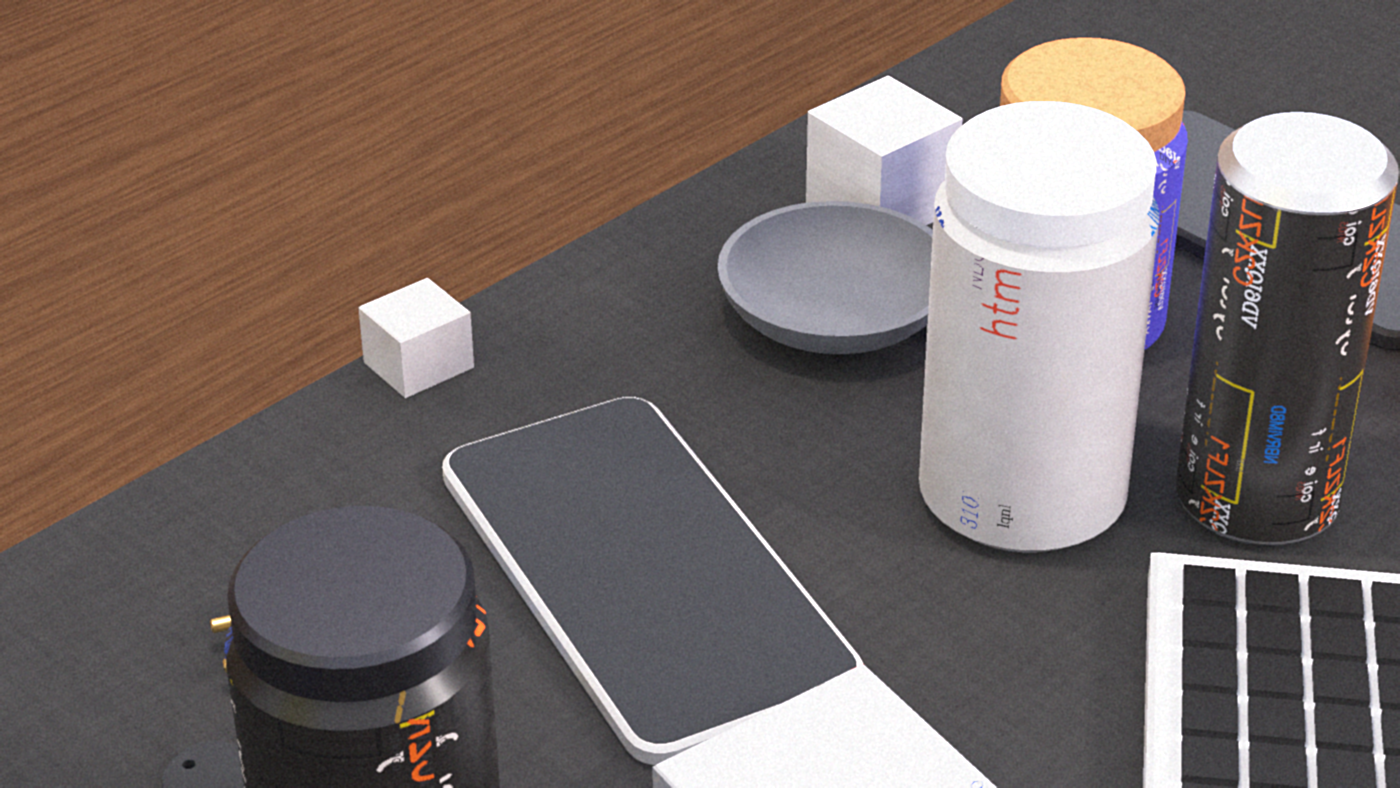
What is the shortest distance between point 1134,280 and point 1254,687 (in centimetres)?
12.5

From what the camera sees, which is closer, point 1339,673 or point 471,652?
point 471,652

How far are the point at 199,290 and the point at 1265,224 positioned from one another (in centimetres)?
174.9

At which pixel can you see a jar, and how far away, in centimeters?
(360,656), 65.9 centimeters

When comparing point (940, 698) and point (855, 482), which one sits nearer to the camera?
point (940, 698)

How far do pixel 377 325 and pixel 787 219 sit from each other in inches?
6.26

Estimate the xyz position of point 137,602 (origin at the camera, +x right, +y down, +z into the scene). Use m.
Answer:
(-0.176, 0.065, 0.854)

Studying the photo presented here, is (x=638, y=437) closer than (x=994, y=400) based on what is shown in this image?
No

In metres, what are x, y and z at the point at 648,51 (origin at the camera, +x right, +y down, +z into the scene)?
(-0.052, -0.348, 2.773)

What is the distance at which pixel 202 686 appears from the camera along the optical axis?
0.824 metres

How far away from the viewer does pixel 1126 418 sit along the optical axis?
849mm

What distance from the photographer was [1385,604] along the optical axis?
0.825 metres

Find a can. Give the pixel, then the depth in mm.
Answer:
[1283, 325], 817 mm

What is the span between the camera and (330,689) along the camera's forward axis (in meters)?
0.662

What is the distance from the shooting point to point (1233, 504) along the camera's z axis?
862 mm

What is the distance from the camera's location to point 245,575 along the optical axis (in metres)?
0.682

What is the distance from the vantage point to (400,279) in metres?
2.450

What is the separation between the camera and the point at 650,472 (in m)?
0.892

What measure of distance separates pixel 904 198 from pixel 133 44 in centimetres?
192.1
